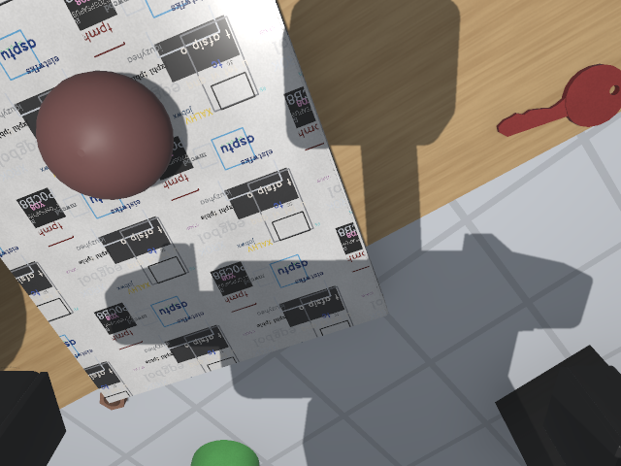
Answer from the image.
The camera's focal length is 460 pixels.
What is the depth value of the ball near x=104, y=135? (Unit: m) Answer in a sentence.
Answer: Relative to the camera, the ball near x=104, y=135 sits at a depth of 0.136 meters.
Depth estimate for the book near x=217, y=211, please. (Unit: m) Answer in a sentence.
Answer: The photo places the book near x=217, y=211 at a depth of 0.191 meters.
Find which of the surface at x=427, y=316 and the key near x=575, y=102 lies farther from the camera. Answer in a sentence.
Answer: Out of the surface at x=427, y=316 and the key near x=575, y=102, the one further from the camera is the surface at x=427, y=316.
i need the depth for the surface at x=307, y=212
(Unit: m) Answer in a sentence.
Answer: Looking through the camera, the surface at x=307, y=212 is about 0.192 meters away.
